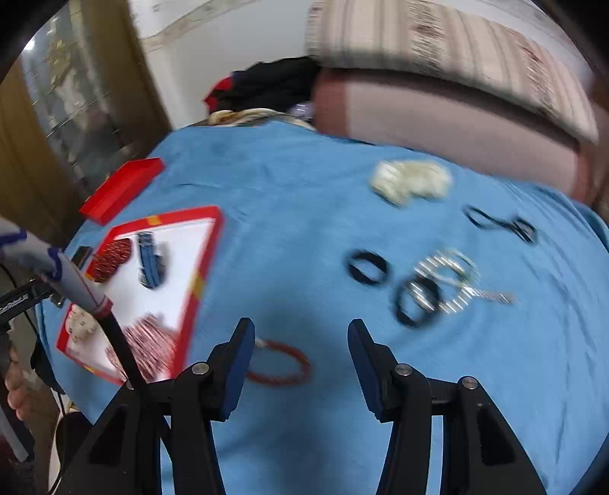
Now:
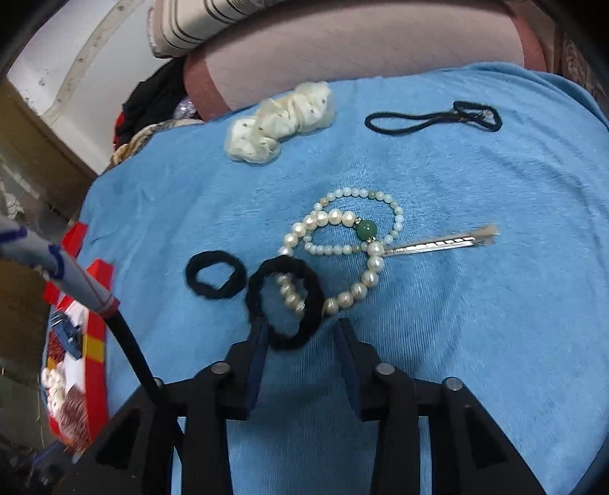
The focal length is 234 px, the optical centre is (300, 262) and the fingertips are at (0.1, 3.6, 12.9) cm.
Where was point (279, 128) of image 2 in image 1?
[414, 187]
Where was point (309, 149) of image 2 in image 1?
[430, 212]
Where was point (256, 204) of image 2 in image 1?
[394, 233]
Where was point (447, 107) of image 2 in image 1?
[510, 218]
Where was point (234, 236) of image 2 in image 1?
[379, 248]
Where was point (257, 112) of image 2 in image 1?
[402, 166]
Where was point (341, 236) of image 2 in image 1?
[452, 276]
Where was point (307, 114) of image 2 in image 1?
[437, 190]
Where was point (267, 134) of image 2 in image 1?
[407, 188]
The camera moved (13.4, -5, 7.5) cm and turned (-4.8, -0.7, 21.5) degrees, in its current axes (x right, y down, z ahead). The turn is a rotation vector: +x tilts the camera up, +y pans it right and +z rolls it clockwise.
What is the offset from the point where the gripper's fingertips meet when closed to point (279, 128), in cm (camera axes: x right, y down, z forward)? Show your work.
Same point in image 1: (414, 187)
Lens distortion: too large to triangulate
Depth ~ 20.4 cm
Right of the camera ~ -2.1 cm
Down from the camera ~ -13.3 cm
Offset = (right, down, depth) - fingertips = (-2.1, -13.3, 20.4) - (0.1, 3.6, 12.9) = (-2.2, -16.9, 7.5) cm
Is that point where the fingertips would close? no
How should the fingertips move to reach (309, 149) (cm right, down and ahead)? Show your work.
Same point in image 1: (430, 212)
Lens distortion: too large to triangulate
Depth ~ 20.3 cm
Right of the camera ~ 0.8 cm
Down from the camera ~ -10.7 cm
Offset = (right, down, depth) - fingertips = (0.8, -10.7, 20.3) - (0.1, 3.6, 12.9) = (0.7, -14.3, 7.4) cm
Is that point where the fingertips would close? no
